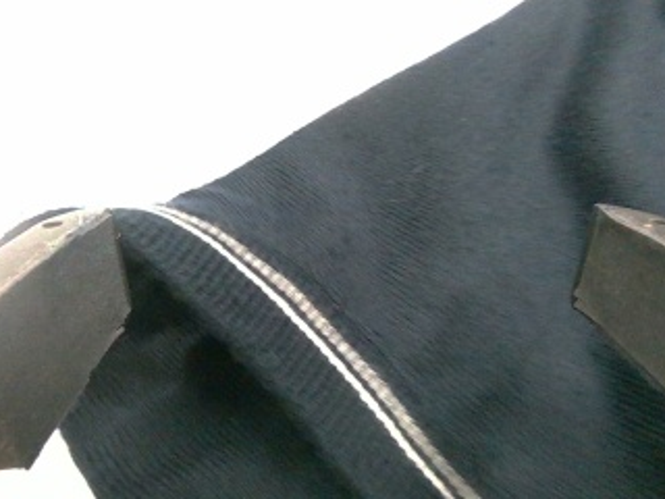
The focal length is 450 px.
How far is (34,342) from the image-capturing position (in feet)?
0.207

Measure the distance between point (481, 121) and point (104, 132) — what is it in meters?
0.153

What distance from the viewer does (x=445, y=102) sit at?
19.8cm

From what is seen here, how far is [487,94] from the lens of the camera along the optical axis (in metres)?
0.204

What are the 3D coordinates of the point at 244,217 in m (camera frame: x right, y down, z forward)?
(-0.029, -0.010, 0.147)

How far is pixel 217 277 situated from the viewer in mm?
94

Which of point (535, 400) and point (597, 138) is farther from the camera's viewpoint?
point (597, 138)

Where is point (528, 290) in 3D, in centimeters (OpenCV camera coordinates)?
(7.2, 1.5, 16.5)

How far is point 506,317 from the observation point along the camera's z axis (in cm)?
15.7

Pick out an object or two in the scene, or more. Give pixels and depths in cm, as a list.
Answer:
- ribbed hem [304,321]: 9.4 cm

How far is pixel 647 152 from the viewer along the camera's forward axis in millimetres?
202

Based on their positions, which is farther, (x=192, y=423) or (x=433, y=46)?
(x=433, y=46)

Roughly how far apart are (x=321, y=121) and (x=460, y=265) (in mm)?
78

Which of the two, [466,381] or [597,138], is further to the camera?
[597,138]

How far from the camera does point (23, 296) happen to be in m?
0.061

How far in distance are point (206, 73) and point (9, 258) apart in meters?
0.144

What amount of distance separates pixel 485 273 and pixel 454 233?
0.019 meters

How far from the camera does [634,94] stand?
0.220 meters
